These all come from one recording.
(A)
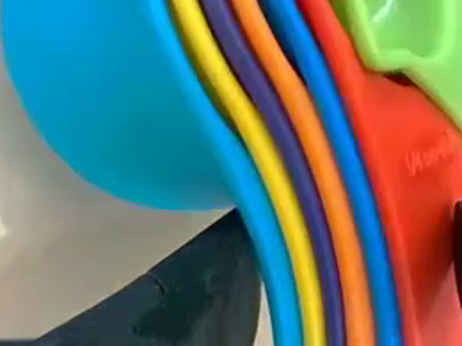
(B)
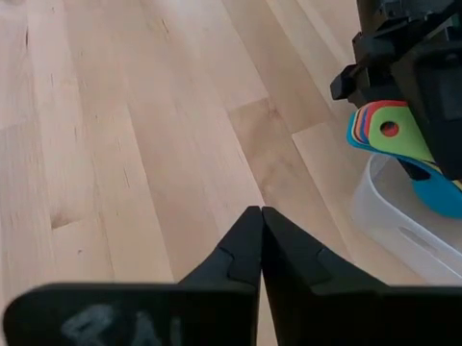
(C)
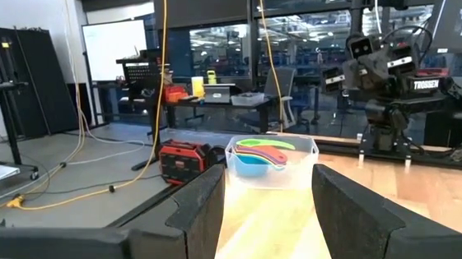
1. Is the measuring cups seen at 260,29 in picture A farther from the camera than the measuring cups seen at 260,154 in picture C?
no
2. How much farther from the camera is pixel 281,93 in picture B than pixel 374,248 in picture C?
0.25 m
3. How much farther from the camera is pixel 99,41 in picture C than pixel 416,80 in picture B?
3.92 m
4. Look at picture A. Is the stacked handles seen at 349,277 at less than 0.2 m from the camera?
yes
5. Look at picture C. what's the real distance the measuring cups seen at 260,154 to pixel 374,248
approximately 0.52 m
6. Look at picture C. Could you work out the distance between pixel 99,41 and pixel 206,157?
approximately 2.98 m
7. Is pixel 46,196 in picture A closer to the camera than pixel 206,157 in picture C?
yes
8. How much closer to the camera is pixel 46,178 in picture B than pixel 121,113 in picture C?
4.22 m
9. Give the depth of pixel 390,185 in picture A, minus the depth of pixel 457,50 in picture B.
-0.07 m
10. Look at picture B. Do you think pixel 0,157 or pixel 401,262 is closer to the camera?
pixel 401,262
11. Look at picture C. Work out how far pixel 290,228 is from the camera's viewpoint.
approximately 0.42 m
